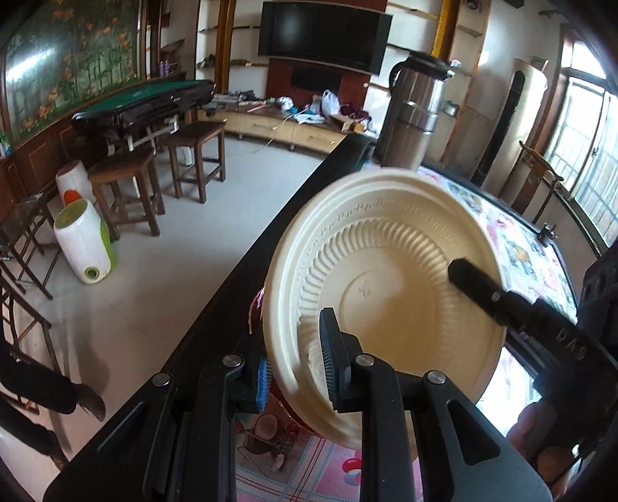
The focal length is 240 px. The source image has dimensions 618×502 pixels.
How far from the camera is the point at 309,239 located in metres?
0.115

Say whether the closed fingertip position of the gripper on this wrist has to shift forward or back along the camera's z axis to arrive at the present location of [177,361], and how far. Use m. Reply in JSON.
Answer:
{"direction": "forward", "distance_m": 0.052}

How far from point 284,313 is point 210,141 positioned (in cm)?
238.6

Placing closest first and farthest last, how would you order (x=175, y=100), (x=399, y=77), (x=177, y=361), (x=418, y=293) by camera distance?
(x=418, y=293) → (x=177, y=361) → (x=399, y=77) → (x=175, y=100)

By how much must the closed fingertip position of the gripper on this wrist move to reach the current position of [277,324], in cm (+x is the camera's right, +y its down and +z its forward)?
(-0.7, -0.8, -4.5)

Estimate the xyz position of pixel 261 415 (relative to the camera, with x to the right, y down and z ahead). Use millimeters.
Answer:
(-30, 136, 163)

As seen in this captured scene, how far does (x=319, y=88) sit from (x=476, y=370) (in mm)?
2618

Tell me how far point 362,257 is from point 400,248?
0.028 metres

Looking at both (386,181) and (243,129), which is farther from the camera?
(243,129)

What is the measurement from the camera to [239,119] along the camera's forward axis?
6.966 ft

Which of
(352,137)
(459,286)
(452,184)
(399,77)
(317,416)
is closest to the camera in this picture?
(317,416)

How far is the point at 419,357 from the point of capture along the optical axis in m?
0.127

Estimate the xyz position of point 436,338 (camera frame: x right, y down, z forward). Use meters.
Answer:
(0.090, 0.056, 0.128)

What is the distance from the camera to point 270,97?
227.0 cm

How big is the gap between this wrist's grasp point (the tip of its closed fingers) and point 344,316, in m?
0.028

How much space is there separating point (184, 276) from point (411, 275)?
1.147m

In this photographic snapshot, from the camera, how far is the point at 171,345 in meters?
0.849

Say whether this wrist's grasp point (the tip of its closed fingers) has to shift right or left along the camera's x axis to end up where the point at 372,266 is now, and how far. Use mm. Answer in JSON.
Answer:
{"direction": "right", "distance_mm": 47}

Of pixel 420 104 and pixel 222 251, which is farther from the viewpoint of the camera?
pixel 222 251

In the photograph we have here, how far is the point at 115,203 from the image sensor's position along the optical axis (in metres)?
1.171

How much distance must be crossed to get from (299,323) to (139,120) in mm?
1506

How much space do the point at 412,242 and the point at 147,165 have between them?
4.334 ft

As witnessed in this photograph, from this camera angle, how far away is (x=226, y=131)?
224.9 centimetres

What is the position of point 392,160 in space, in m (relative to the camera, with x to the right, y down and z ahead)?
(0.156, -0.152, 0.347)

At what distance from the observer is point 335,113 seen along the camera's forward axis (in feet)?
6.624

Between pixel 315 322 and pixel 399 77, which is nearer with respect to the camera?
pixel 315 322

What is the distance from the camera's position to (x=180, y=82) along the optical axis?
1.322m
